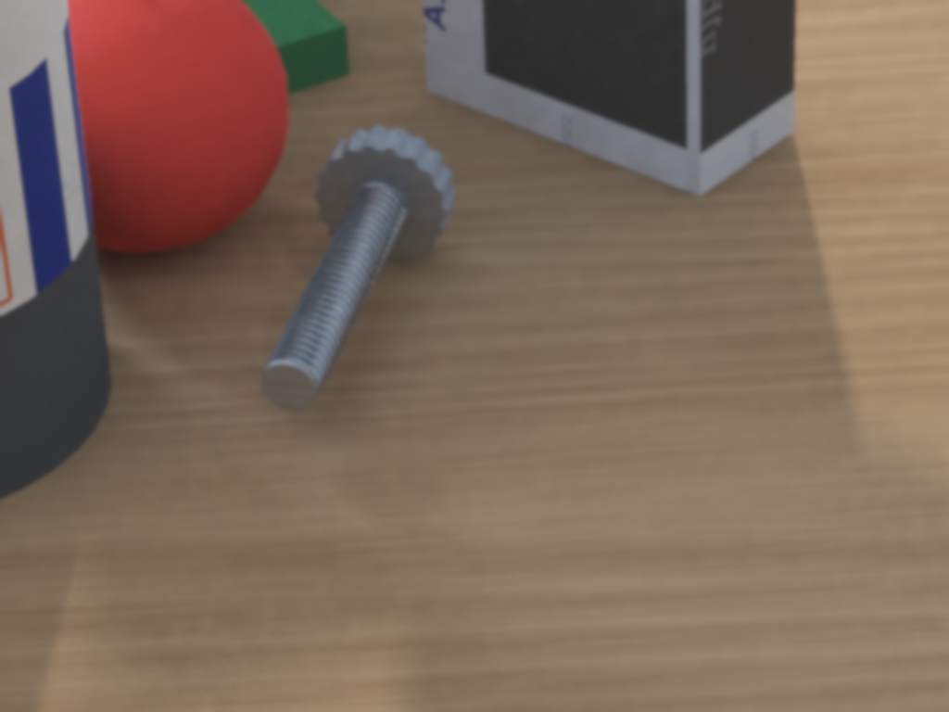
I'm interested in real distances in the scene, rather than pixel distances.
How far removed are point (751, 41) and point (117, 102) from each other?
0.14 metres

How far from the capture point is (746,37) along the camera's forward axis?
70.7 centimetres

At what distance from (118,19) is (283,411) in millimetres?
90

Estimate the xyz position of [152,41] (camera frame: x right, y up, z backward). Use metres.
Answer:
(-0.066, 0.064, -0.672)

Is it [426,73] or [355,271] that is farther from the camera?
[426,73]

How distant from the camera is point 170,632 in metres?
0.60

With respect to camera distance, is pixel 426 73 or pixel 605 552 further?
pixel 426 73

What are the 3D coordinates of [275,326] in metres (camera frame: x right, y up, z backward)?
(-0.041, 0.006, -0.679)

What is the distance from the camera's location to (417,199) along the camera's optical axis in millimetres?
687

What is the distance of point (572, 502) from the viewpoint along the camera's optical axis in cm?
62.5

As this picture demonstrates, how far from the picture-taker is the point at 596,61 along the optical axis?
71.7 centimetres

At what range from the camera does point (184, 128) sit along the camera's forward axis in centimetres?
67.1

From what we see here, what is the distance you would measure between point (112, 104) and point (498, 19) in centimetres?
10.4

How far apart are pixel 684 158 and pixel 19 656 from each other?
0.20m

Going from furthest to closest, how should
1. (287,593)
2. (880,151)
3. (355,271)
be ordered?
(880,151) > (355,271) > (287,593)

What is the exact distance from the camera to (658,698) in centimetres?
57.6

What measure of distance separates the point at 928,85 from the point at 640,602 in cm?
20.1

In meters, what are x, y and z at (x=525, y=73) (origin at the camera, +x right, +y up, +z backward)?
(0.011, 0.063, -0.734)

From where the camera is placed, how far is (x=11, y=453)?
0.63m

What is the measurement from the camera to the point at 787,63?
2.376ft

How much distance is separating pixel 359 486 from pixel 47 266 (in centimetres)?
7.3

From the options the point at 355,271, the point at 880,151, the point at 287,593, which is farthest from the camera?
the point at 880,151
